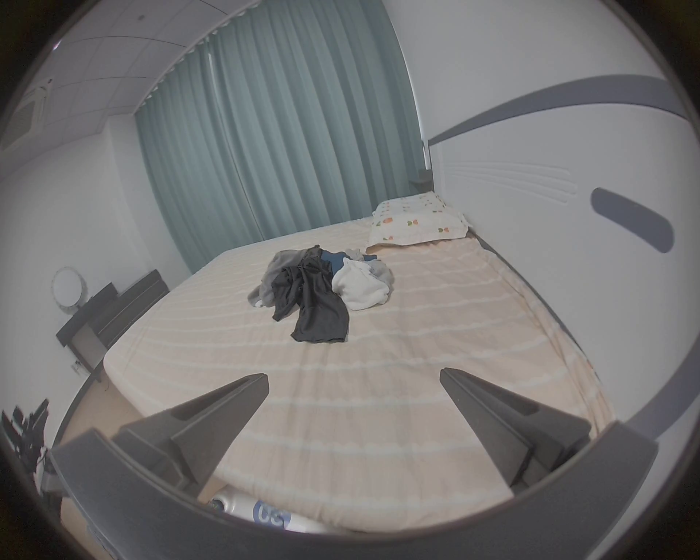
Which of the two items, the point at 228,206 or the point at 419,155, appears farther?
the point at 228,206

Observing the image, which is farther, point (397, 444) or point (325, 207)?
point (325, 207)

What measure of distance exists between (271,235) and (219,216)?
708 millimetres

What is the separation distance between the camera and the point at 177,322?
26.64 inches

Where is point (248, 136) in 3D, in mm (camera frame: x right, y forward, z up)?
(-932, 1348, 1328)

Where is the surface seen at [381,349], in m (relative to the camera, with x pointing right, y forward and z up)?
(0.065, 0.366, -0.140)

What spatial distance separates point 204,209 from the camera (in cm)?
180.5

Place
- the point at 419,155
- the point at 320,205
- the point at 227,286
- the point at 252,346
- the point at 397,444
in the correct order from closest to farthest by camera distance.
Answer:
the point at 397,444
the point at 252,346
the point at 227,286
the point at 419,155
the point at 320,205

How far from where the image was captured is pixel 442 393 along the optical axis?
0.839 feet

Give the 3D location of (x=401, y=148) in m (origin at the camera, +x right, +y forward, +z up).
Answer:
(0.433, 1.327, 1.079)

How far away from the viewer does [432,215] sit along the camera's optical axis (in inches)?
28.32

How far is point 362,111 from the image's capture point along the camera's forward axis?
3.875 ft

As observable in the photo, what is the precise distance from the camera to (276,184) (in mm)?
1581

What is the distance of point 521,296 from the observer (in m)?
0.361

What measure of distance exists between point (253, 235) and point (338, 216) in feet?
3.201

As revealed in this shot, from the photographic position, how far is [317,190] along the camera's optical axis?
1.573m

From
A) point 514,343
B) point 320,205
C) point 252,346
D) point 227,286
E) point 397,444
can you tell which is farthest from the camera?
point 320,205

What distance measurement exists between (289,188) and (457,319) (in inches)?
67.74

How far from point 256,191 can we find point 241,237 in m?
0.581

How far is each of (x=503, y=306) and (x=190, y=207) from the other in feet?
9.505

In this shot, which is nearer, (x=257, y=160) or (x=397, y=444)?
(x=397, y=444)

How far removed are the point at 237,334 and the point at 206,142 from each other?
214.3 cm

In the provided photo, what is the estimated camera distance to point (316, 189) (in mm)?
1568
